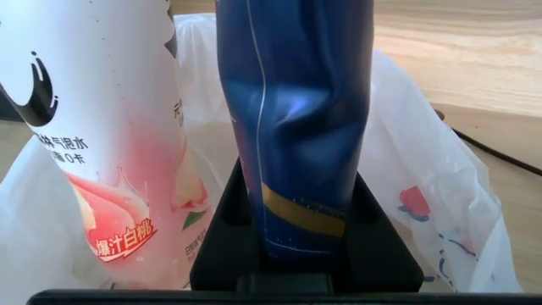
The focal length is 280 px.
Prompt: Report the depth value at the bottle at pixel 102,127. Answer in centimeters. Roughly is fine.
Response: around 10 centimeters

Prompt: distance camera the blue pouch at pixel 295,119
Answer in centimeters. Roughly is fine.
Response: around 5 centimeters

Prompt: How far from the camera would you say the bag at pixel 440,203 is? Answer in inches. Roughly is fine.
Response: around 7 inches

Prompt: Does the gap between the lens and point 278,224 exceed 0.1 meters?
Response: no

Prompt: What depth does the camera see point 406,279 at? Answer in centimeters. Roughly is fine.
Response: around 7 centimeters

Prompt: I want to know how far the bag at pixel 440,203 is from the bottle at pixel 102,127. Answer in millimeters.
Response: around 181 millimeters

